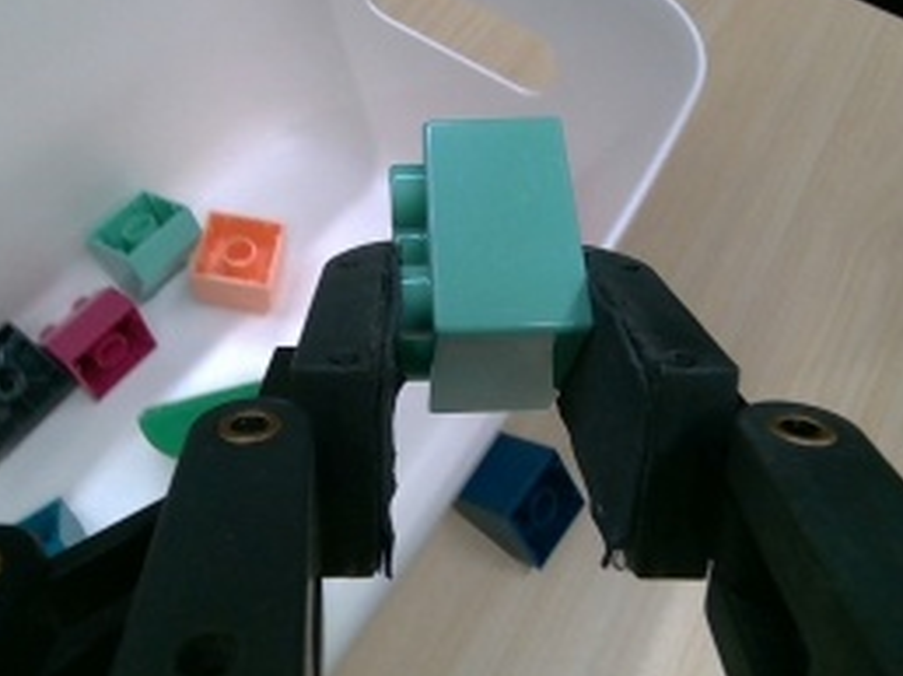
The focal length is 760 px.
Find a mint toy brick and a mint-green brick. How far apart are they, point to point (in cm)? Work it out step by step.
Mint toy brick: pixel (145, 239), depth ≈ 29.3 cm
Mint-green brick: pixel (495, 295), depth ≈ 8.3 cm
Offset in the image plane ≈ 11.5 cm
Depth offset = 29.3 − 8.3 = 21.0 cm
Total distance = √(offset in the image plane² + depth offset²) = √(11.5² + 21.0²) = 23.9 cm
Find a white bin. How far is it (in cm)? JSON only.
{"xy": [155, 47], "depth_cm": 27.7}
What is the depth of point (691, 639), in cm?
26.9
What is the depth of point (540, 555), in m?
0.272
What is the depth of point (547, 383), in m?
0.092
